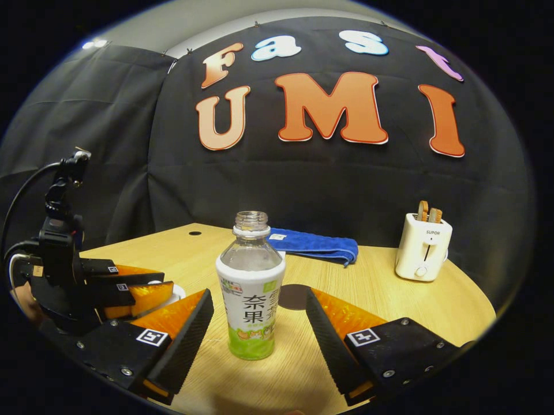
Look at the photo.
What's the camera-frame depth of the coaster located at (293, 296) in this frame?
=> 0.305 meters
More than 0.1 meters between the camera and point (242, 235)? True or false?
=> true
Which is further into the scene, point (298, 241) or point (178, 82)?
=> point (178, 82)
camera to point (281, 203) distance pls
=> 0.620 meters
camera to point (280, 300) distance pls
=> 0.292 meters
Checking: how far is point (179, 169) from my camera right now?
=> 0.730 meters
